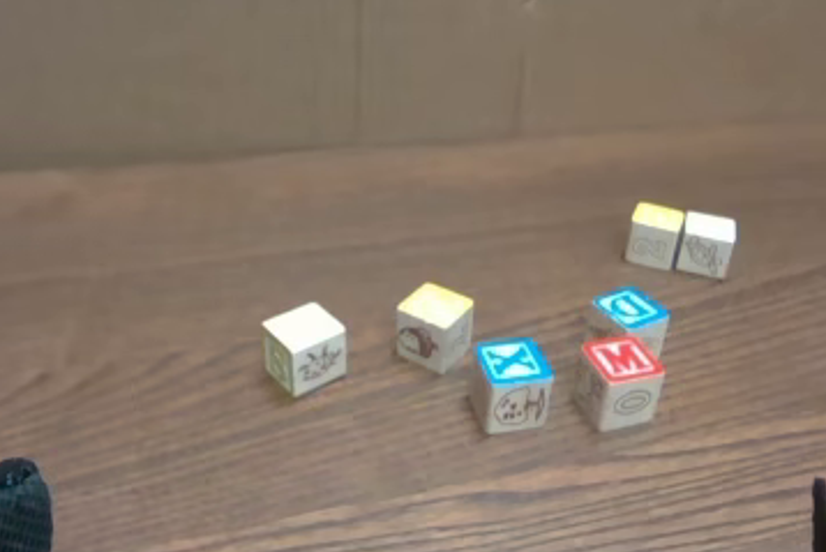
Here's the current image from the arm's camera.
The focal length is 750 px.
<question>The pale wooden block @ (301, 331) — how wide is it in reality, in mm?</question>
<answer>44 millimeters</answer>
